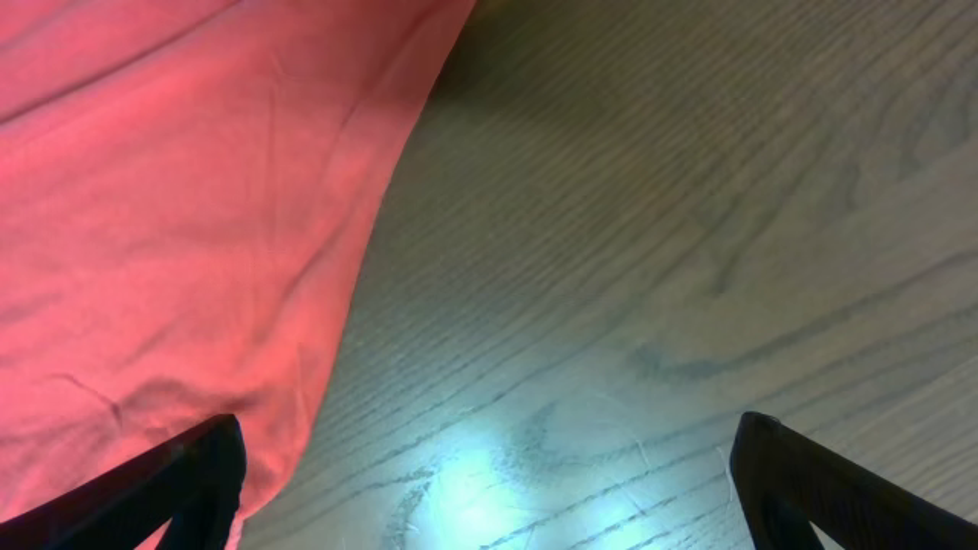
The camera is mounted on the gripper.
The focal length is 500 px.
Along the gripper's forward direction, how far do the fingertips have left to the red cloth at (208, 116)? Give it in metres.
About 0.181 m.
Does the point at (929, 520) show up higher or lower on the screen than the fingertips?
Lower.
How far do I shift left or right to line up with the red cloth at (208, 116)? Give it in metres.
Left 0.138 m.
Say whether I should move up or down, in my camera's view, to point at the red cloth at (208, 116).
Up.
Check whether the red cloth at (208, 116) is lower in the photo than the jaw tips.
No.
